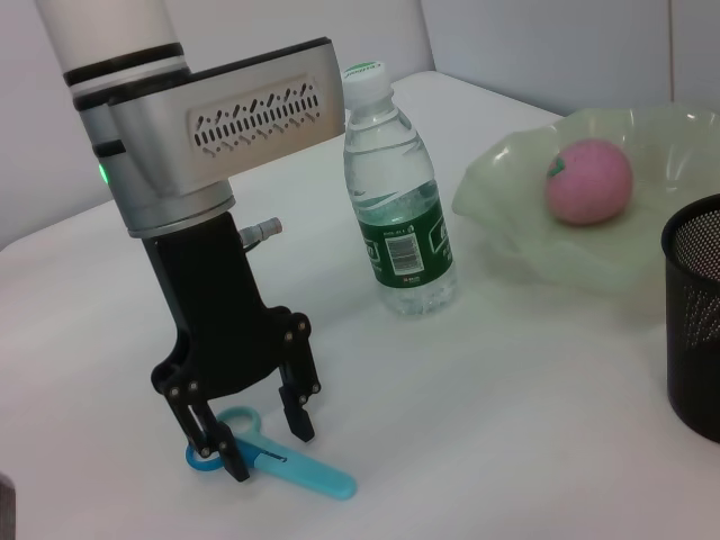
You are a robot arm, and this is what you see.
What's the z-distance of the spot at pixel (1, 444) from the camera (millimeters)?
503 mm

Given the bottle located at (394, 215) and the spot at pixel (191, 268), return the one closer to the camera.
The spot at pixel (191, 268)

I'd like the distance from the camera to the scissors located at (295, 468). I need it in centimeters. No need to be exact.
40 cm

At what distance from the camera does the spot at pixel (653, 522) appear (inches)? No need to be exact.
13 in

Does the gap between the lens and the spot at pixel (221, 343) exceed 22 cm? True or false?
True

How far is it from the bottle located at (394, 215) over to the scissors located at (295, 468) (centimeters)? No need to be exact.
17 cm

